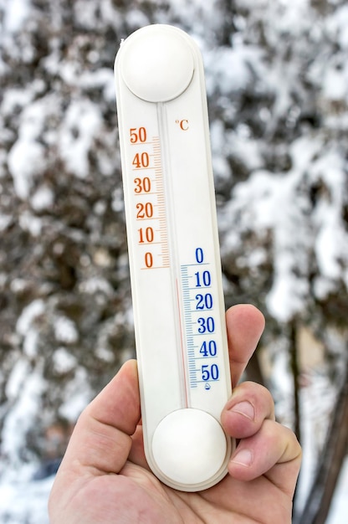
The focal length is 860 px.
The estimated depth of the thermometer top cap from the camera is 36.5 cm.
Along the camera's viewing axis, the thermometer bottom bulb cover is 36.3 cm out.
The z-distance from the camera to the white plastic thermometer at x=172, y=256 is 37.1 cm.
